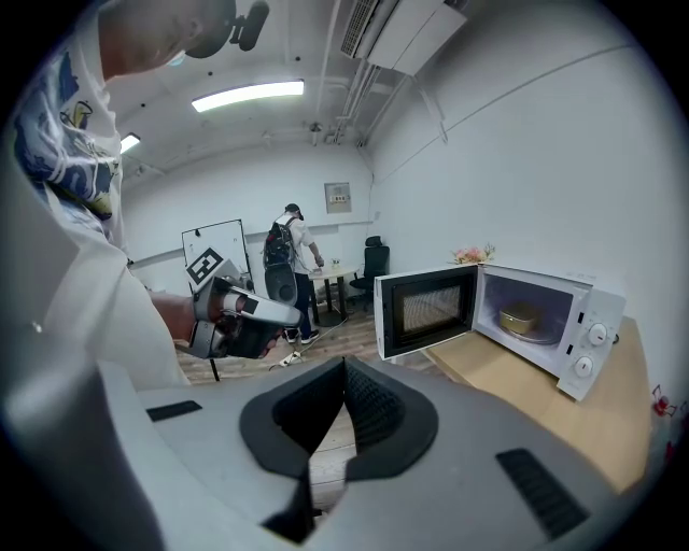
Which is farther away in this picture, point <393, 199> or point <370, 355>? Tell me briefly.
It's point <393, 199>.
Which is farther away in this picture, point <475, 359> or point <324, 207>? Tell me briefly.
It's point <324, 207>.
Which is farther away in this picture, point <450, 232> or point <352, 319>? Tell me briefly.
It's point <352, 319>.
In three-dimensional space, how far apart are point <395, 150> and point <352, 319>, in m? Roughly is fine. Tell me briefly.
I'd say 2.5 m.
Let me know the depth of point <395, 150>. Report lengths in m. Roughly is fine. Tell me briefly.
It's roughly 1.9 m from the lens.
